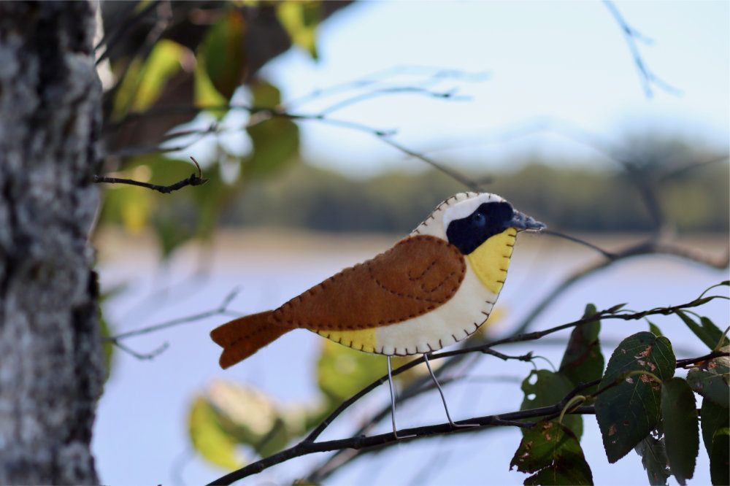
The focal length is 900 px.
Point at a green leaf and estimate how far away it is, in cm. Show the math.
Position in the image: (632, 392)
Edges: (610, 461), (651, 334)
Span in the image = √((651 − 610)² + (461 − 334)²) = 133 px
True span ≈ 4.7 cm
Depth = focal length × true span / span in the image = 900 × 4.7 / 133 = 31.8 cm
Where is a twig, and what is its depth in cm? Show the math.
Position in the image: (509, 339)
Edges: (304, 438), (722, 295)
Span in the image = √((722 − 304)² + (438 − 295)²) = 442 px
True span ≈ 16.6 cm
Depth = focal length × true span / span in the image = 900 × 16.6 / 442 = 33.8 cm
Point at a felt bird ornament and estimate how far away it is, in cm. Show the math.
Position in the image: (403, 289)
Edges: (222, 365), (543, 225)
Span in the image = √((543 − 222)² + (365 − 225)²) = 350 px
True span ≈ 13.4 cm
Depth = focal length × true span / span in the image = 900 × 13.4 / 350 = 34.5 cm
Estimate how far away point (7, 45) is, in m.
0.270
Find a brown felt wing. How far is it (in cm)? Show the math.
Position in the image: (380, 289)
Edges: (277, 322), (463, 260)
Span in the image = √((463 − 277)² + (322 − 260)²) = 196 px
True span ≈ 7.5 cm
Depth = focal length × true span / span in the image = 900 × 7.5 / 196 = 34.4 cm
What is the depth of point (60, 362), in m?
0.285
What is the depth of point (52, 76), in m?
0.276
